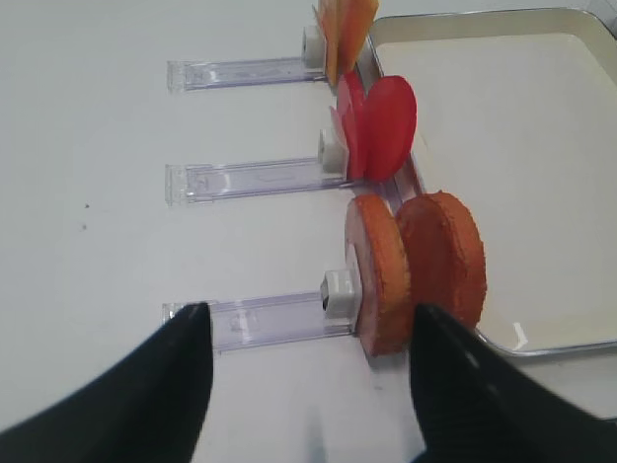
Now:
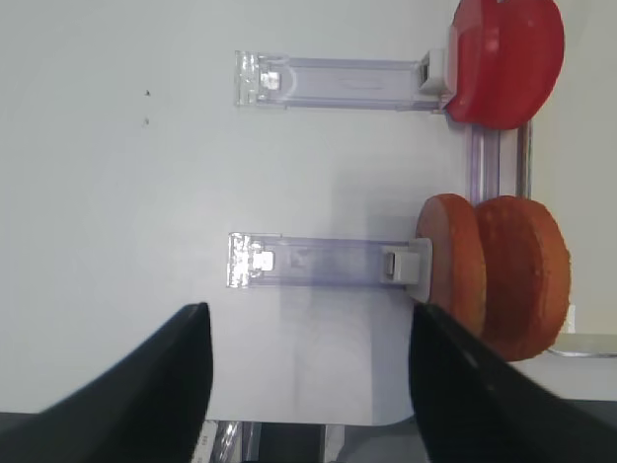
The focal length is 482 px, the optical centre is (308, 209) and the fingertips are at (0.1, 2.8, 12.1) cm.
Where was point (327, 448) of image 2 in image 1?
out of view
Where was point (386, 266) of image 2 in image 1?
[322, 296]
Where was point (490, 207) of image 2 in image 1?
[402, 211]
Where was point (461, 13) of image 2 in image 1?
[339, 105]
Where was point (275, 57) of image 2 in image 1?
[201, 167]
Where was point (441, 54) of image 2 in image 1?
[330, 129]
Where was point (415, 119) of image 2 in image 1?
[327, 196]
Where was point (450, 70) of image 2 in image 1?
[339, 136]
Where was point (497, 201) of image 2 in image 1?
[406, 205]
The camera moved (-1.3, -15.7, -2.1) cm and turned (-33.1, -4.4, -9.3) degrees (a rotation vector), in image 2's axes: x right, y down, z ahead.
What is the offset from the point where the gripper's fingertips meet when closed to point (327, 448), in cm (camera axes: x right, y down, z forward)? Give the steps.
In image 1: out of view, so can't triangulate
Depth ~ 33.8 cm
Right of the camera ~ 1.3 cm
Down from the camera ~ 16.6 cm
From the fingertips = (right, down, depth) - fingertips = (1.3, 16.6, 33.8) - (0.1, 2.8, 12.1) = (1.2, 13.8, 21.7) cm
If I closed now, would that point be between the fingertips? no
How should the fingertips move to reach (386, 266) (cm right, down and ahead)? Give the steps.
In image 1: (322, 296)
Lens distortion: small
Corrected for the turn = (322, 296) rotated by (33.1, 4.4, 9.3) degrees = (371, 11)
Shift in y = 11 - 266 = -255 px
Pixels from centre = 11 - 209 = -198 px
Depth = (focal length * move down - pixels from centre * move ahead) / shift = (482 * (-15.7) - (-198) * (-2.1)) / (-255) = (-7567.4 - 415.8) / (-255) = -7983.2 / (-255) = 31.3 cm
Right of the camera = (x - centre x) * depth / focal length = (386 - 308) * 31.3 / 482 = 5.1 cm
Down from the camera = (y - centre y) * depth / focal length = (266 - 209) * 31.3 / 482 = 3.7 cm
From the fingertips = (right, down, depth) - fingertips = (5.1, 3.7, 31.3) - (0.1, 2.8, 12.1) = (5.0, 0.9, 19.2) cm
If I closed now, would that point be between the fingertips? no
